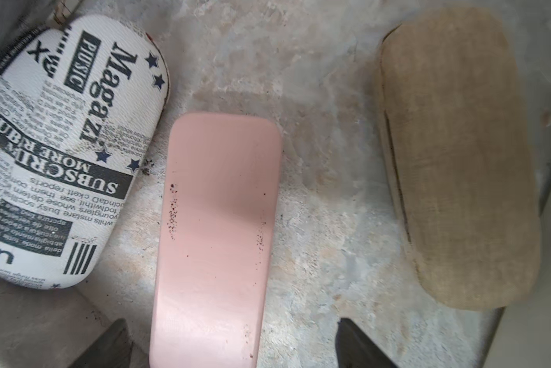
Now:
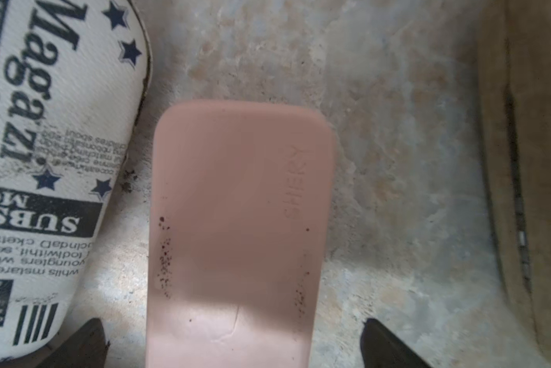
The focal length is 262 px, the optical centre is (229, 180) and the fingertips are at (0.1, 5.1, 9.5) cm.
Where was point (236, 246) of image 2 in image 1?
[219, 200]
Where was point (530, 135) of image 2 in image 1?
[397, 139]
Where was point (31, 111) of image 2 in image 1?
[101, 112]
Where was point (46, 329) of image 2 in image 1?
[85, 265]
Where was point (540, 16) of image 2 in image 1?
[393, 71]
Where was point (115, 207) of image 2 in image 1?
[137, 185]
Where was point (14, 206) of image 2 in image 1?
[81, 170]
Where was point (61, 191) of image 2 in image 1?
[110, 164]
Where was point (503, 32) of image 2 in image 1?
[381, 78]
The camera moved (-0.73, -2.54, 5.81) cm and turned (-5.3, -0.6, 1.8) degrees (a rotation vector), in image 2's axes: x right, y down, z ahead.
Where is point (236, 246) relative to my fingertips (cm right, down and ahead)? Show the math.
In image 1: (219, 200)
Lens distortion: small
Without the rotation = (219, 200) rotated by (5.3, 0.6, -1.8) degrees = (222, 176)
Shift in y = 176 - 246 = -70 px
Pixels from centre = 176 - 180 = -4 px
Depth = (focal length * move down - pixels from centre * move ahead) / shift = (262 * (-2.54) - (-4) * 5.81) / (-70) = (-665.48 - (-23.24)) / (-70) = -642.24 / (-70) = 9.2 cm
Right of the camera = (x - centre x) * depth / focal length = (236 - 229) * 9.2 / 262 = 0.2 cm
Down from the camera = (y - centre y) * depth / focal length = (246 - 180) * 9.2 / 262 = 2.3 cm
Offset = (right, down, depth) - fingertips = (0.2, 2.3, 9.2) - (0.1, 5.1, 9.5) = (0.1, -2.8, -0.3) cm
Would closing now pinch that exact spot? no
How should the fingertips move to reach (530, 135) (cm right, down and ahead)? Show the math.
In image 1: (397, 139)
Lens distortion: small
Without the rotation = (397, 139) rotated by (5.3, 0.6, -1.8) degrees = (403, 108)
Shift in x = 403 - 530 = -127 px
Pixels from centre = 403 - 229 = 174 px
Depth = (focal length * move right - pixels from centre * move ahead) / shift = (262 * (-0.73) - 174 * 5.81) / (-127) = (-191.26 - 1010.94) / (-127) = -1202.2 / (-127) = 9.5 cm
Right of the camera = (x - centre x) * depth / focal length = (530 - 229) * 9.5 / 262 = 10.9 cm
Down from the camera = (y - centre y) * depth / focal length = (135 - 180) * 9.5 / 262 = -1.6 cm
Offset = (right, down, depth) - fingertips = (10.9, -1.6, 9.5) - (0.1, 5.1, 9.5) = (10.8, -6.7, 0.0) cm
Would closing now pinch that exact spot? no
